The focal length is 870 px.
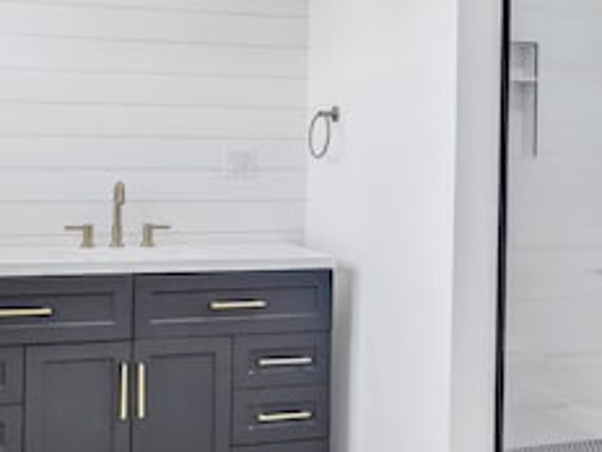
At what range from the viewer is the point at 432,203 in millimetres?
2495

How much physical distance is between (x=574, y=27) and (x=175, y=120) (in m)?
1.54

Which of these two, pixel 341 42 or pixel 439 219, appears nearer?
pixel 439 219

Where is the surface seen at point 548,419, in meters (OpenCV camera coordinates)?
(0.72, 0.57, 2.59)

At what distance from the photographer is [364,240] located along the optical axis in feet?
9.83

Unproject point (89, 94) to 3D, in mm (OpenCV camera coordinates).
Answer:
(-816, -501, 3295)

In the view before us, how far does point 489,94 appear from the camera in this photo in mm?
2391

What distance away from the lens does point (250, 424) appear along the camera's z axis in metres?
2.93

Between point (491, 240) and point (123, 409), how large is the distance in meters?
1.28

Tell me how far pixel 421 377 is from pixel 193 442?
0.82 metres

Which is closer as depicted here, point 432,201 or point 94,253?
point 432,201

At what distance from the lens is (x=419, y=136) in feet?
8.48

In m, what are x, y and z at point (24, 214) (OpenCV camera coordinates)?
(-1.05, -0.04, 3.24)

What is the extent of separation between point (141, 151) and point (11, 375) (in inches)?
42.1

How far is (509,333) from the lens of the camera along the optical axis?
8.13ft

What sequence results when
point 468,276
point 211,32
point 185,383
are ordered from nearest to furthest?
point 468,276
point 185,383
point 211,32

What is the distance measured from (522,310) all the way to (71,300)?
1.38 metres

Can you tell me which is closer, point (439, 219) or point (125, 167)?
point (439, 219)

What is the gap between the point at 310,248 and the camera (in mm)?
3468

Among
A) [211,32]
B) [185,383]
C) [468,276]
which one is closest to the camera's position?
[468,276]

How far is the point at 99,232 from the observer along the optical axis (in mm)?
3327

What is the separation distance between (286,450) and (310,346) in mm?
363

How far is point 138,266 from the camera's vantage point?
2801 millimetres
